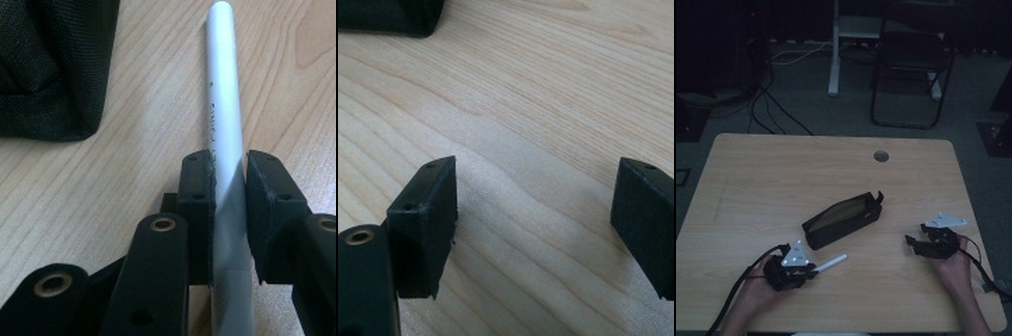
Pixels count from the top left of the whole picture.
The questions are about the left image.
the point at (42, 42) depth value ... 8.4 cm
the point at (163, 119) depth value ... 12.6 cm
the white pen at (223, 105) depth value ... 10.6 cm
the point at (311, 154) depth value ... 11.6 cm
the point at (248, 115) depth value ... 12.4 cm
